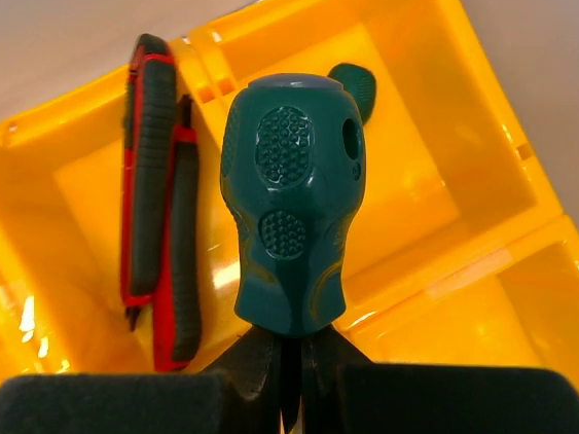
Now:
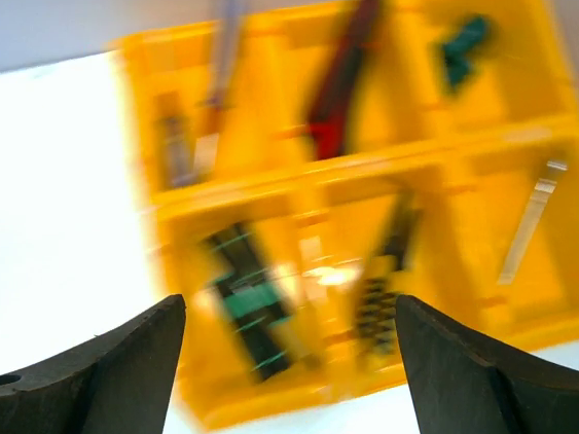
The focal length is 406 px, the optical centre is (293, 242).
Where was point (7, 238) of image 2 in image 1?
out of view
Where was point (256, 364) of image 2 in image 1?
out of view
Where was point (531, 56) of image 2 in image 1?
[462, 100]
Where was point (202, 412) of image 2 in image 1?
out of view
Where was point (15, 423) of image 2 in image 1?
on the gripper
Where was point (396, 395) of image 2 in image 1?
out of view
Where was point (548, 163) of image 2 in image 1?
hidden
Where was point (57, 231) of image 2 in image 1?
out of view
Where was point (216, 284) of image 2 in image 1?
out of view
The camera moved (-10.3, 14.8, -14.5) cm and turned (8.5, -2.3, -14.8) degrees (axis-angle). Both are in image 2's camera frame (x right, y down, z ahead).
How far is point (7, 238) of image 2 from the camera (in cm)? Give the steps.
Match in image 1: out of view, so can't triangulate
Estimated depth ≈ 36.6 cm
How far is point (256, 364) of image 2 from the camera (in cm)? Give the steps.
Match in image 1: out of view, so can't triangulate
Estimated depth ≈ 34.5 cm
